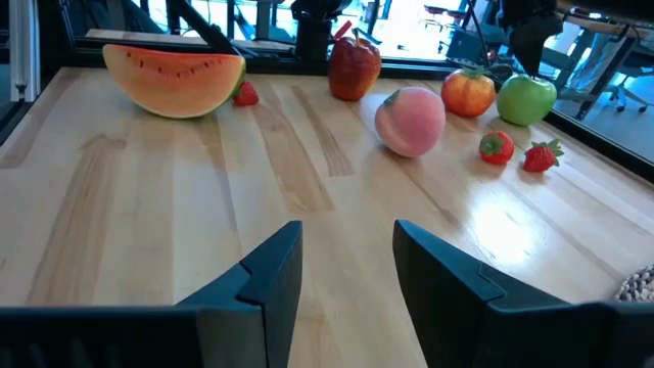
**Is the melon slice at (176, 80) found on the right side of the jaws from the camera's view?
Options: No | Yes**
No

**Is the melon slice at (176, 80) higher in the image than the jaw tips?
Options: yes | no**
yes

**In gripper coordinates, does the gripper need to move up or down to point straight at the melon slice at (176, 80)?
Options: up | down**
up

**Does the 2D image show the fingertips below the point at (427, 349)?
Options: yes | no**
no

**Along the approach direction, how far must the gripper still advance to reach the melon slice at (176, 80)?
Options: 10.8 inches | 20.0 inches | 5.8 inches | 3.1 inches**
10.8 inches

